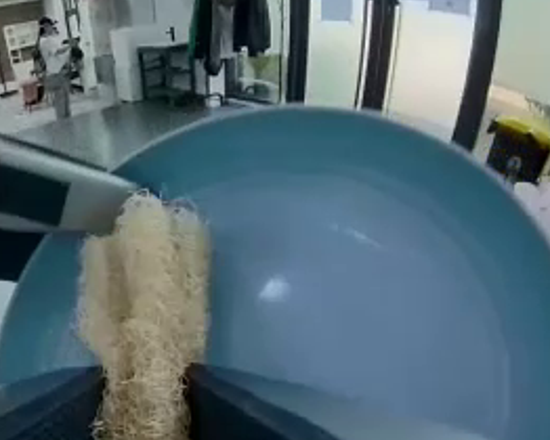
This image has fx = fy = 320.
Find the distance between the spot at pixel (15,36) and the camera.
Approx. 421.0 centimeters.

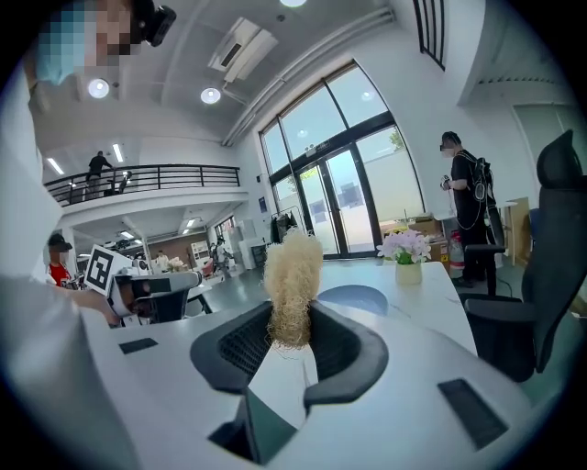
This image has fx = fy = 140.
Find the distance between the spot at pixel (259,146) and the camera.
Approx. 408.4 centimeters.

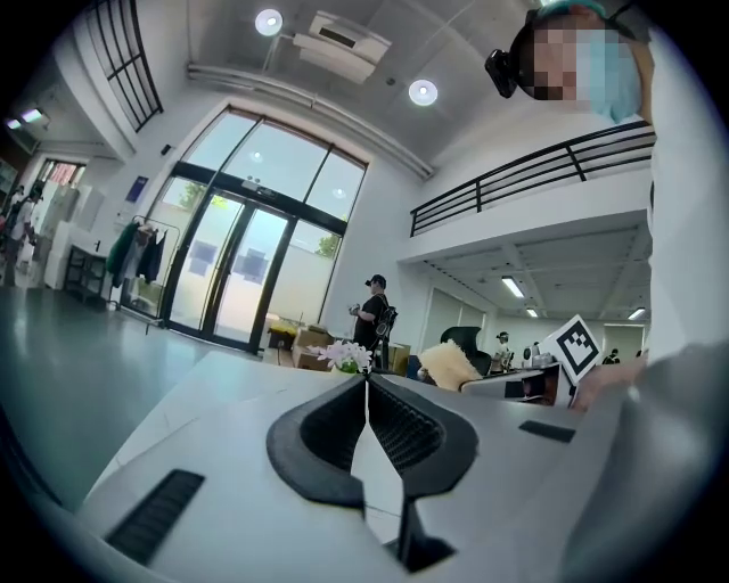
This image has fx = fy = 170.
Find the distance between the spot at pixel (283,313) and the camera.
Approx. 273.4 centimeters.

